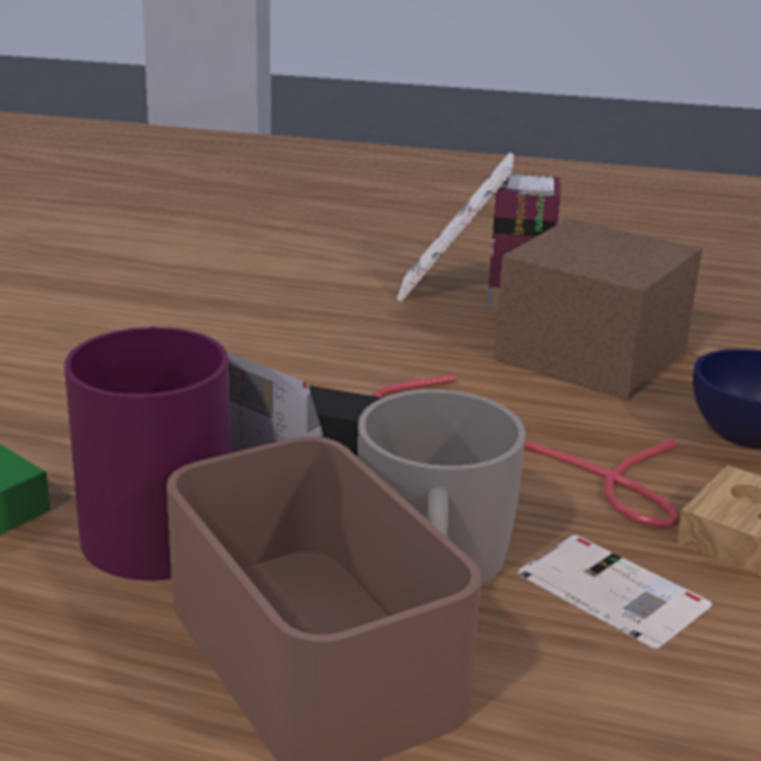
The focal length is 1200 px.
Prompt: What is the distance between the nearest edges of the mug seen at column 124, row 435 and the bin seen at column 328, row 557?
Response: Roughly 0.8 cm

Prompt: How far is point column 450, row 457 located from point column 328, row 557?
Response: Roughly 9.2 cm

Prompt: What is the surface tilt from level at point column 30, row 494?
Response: Roughly 90 degrees

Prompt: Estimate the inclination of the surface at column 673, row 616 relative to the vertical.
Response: Roughly 90 degrees

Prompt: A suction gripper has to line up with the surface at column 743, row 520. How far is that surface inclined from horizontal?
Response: Roughly 1 degree

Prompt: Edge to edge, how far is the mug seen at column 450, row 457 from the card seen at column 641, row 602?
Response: Roughly 0.9 cm

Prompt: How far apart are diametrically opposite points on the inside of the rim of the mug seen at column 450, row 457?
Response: Roughly 8.0 cm

